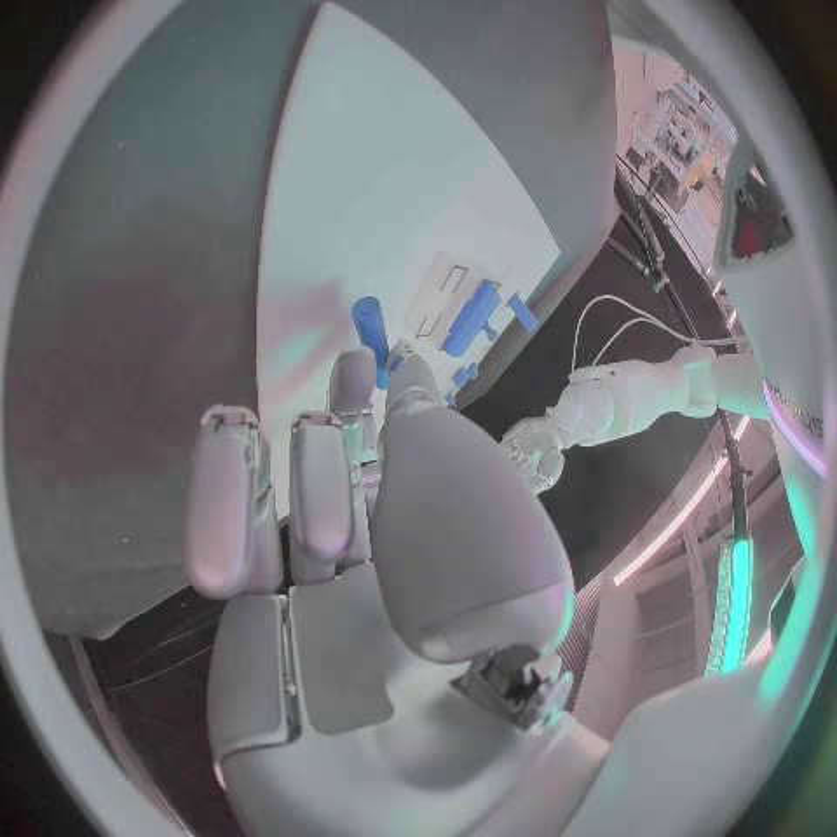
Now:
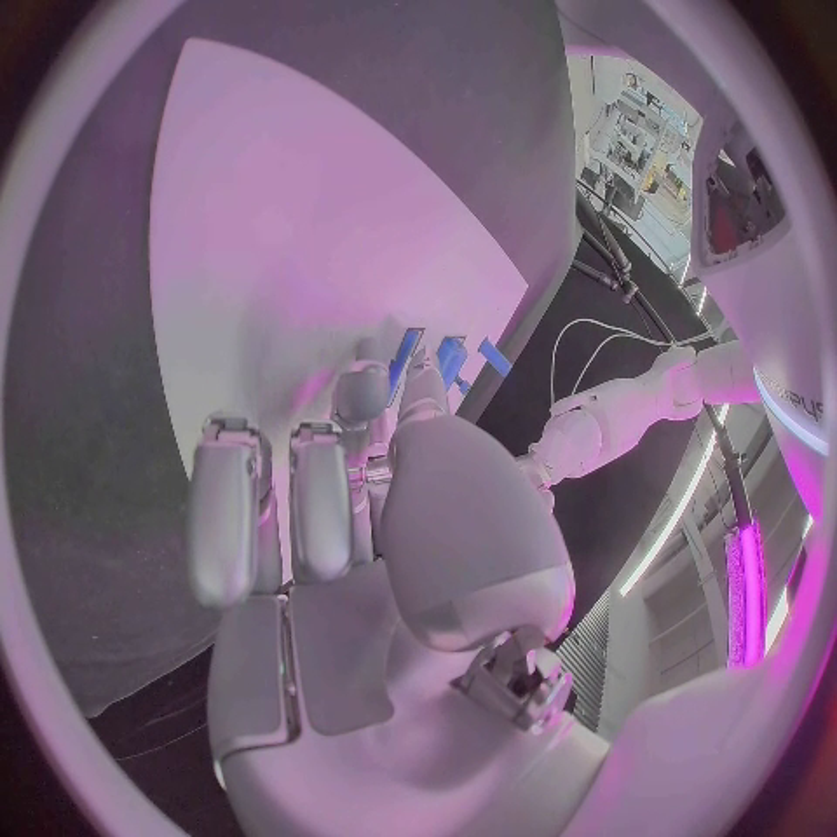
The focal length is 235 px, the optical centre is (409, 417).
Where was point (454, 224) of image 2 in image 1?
[502, 185]
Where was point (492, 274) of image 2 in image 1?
[529, 234]
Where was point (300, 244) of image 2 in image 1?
[387, 182]
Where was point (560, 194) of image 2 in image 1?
[600, 170]
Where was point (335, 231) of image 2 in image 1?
[413, 176]
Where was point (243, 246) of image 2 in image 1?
[347, 175]
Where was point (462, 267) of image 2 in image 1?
[504, 223]
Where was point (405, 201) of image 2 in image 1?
[467, 161]
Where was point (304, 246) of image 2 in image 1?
[389, 184]
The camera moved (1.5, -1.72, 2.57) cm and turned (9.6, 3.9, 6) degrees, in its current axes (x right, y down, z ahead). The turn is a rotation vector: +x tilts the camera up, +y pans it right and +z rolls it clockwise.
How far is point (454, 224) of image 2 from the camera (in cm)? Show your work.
In image 1: (502, 185)
Lens distortion: too large to triangulate
Depth by eye ~ 12.3 cm
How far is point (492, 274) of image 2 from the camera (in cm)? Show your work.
In image 1: (529, 234)
Lens distortion: too large to triangulate
Depth by eye ~ 20.1 cm
